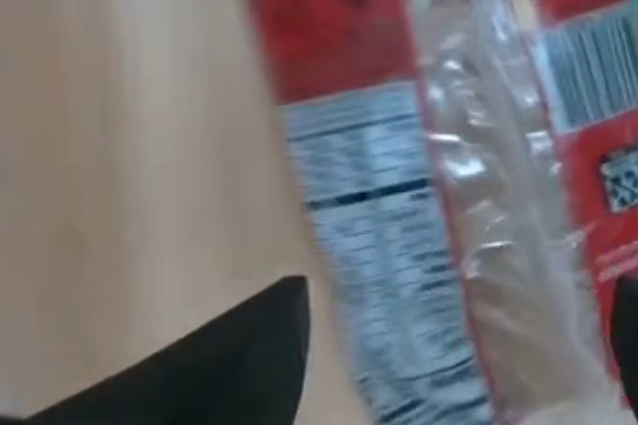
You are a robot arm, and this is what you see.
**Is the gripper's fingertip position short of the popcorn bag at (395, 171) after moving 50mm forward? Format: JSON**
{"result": false}

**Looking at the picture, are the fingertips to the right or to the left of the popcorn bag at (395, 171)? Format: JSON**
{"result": "right"}

